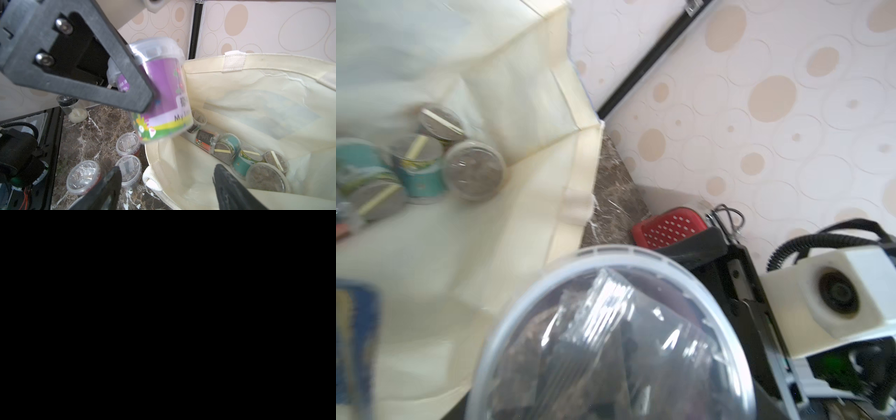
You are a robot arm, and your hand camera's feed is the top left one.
Input: How far in the gripper's pointing direction does the purple-labelled jar at (x=164, y=87) lie beyond the fingertips? A rough figure will do. Tell me briefly.
Output: The purple-labelled jar at (x=164, y=87) is 1 cm ahead.
Input: Looking through the gripper camera, what's the vertical distance between the gripper's aim line and the purple-labelled jar at (x=164, y=87)? A rough figure will do. Tell me briefly.
Output: It's 6 cm up.
